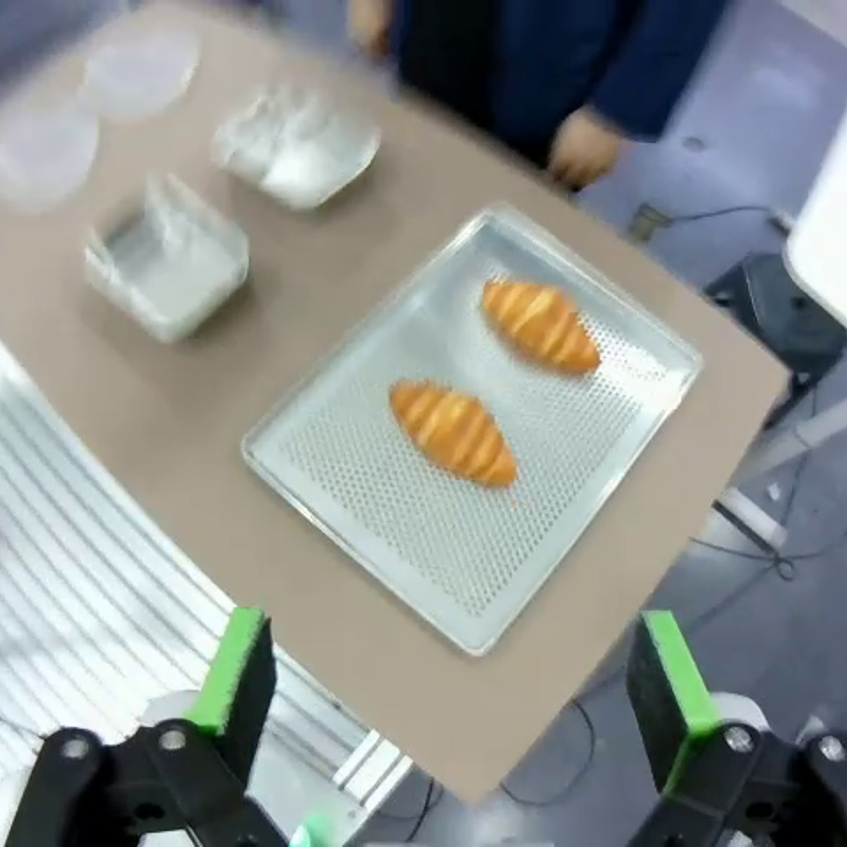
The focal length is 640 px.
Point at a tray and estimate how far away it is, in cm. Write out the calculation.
Position in the image: (464, 551)
Endpoints: (364, 323), (594, 513)
Size in pixels = sqrt((594 - 364)**2 + (513 - 323)**2) = 298 px
Real size ~ 30.6 cm
Distance = focal length * real size / size in pixels = 640 * 30.6 / 298 = 65.7 cm
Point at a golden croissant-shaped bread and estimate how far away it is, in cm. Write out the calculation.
Position in the image: (449, 424)
Endpoints: (406, 381), (509, 484)
Size in pixels = sqrt((509 - 406)**2 + (484 - 381)**2) = 146 px
Real size ~ 14.1 cm
Distance = focal length * real size / size in pixels = 640 * 14.1 / 146 = 61.8 cm
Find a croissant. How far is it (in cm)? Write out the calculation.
Position in the image: (535, 316)
Endpoints: (497, 277), (589, 369)
Size in pixels = sqrt((589 - 497)**2 + (369 - 277)**2) = 130 px
Real size ~ 13.6 cm
Distance = focal length * real size / size in pixels = 640 * 13.6 / 130 = 67.0 cm
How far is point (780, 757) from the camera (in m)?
0.085
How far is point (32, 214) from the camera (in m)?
0.673
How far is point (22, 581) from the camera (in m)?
0.668
